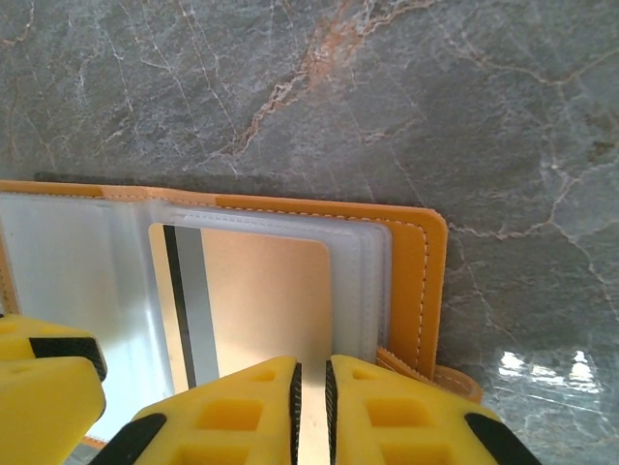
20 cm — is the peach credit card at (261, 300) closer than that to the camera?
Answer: yes
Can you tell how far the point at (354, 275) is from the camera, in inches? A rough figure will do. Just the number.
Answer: 3
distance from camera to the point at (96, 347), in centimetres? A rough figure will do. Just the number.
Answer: 11
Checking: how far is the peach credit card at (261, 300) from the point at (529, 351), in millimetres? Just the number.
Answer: 64
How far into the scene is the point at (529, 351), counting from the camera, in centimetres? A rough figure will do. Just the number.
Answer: 9
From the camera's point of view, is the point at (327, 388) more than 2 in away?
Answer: yes
